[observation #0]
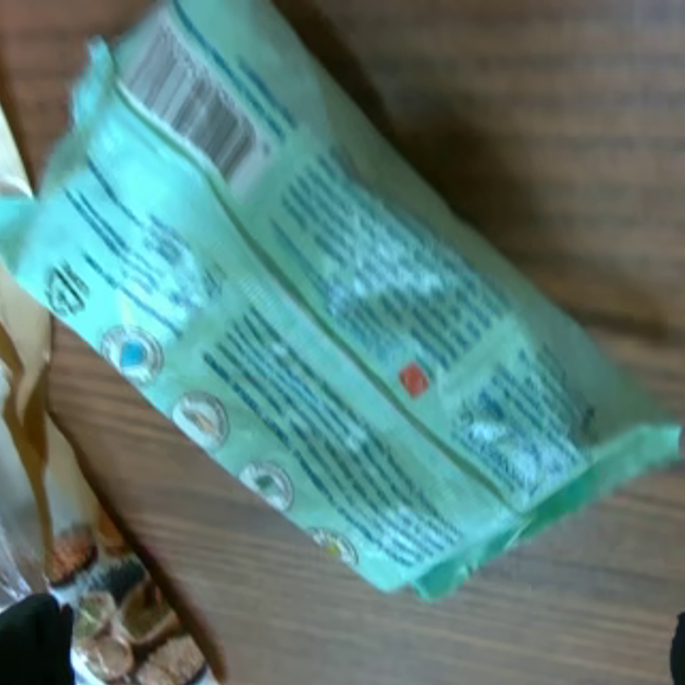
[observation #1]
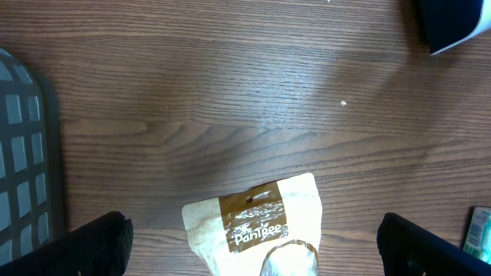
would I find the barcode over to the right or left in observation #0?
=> Left
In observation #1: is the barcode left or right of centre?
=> Right
